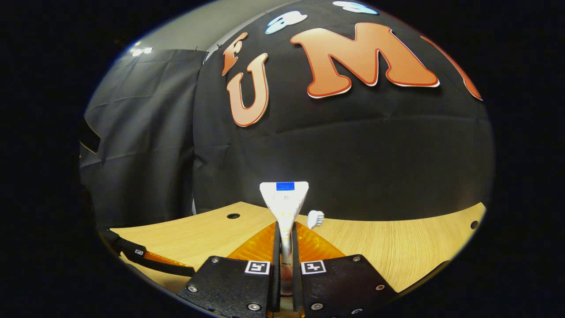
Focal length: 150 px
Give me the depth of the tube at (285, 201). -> 14.4 cm
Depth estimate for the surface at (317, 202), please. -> 38.2 cm
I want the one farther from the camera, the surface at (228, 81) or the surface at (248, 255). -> the surface at (228, 81)
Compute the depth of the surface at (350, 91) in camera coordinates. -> 25.9 cm
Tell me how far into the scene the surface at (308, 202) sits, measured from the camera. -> 40.3 cm
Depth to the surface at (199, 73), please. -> 67.7 cm
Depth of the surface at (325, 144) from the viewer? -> 33.5 cm
